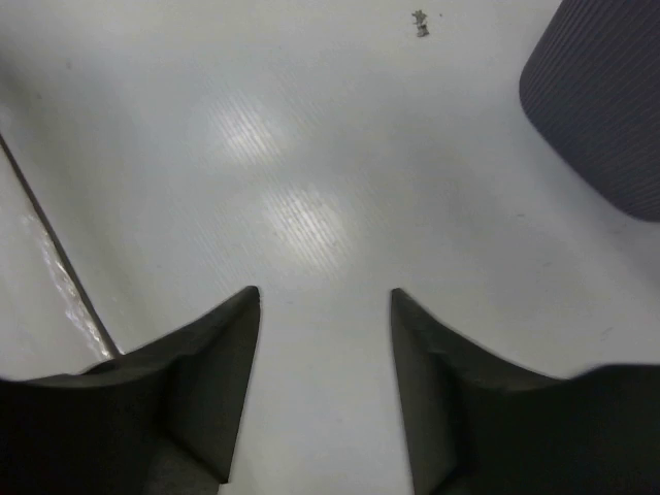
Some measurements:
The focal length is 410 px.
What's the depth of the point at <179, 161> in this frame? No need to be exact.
Looks like 0.36 metres.
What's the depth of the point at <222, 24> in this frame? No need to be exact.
Looks like 0.38 metres.
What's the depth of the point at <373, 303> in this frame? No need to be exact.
Looks like 0.33 metres.
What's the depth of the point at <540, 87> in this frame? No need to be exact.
Looks like 0.33 metres.
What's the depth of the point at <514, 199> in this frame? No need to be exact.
Looks like 0.35 metres.
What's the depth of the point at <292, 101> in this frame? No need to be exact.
Looks like 0.37 metres.
